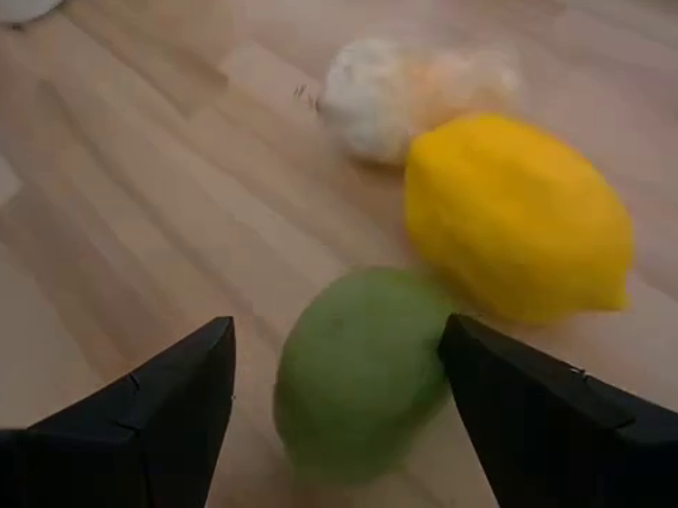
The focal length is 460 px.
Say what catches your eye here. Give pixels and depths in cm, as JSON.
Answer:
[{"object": "green oval fruit", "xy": [362, 369], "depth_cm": 10.9}, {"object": "yellow fruit", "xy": [517, 212], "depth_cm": 11.4}]

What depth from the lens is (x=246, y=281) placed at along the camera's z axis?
160 millimetres

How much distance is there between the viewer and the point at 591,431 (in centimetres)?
6.3

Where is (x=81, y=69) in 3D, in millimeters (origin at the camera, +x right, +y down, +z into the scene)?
(-126, -90, 215)

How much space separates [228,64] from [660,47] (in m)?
0.175

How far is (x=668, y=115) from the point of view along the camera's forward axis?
0.173 m

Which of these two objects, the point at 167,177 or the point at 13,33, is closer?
the point at 167,177

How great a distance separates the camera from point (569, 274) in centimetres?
11.3

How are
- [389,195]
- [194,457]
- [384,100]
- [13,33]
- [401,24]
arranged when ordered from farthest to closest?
[13,33] → [401,24] → [389,195] → [384,100] → [194,457]

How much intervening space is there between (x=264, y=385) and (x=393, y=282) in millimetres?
56

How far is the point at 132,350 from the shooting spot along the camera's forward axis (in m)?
0.153

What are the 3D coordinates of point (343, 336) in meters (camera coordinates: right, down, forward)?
(0.001, 0.020, 0.113)

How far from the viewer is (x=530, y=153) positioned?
0.389 feet

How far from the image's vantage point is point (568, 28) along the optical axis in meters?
0.195

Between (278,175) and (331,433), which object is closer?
(331,433)

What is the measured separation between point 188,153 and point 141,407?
0.475ft

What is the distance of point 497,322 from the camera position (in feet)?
0.474

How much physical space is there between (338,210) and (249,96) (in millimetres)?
71
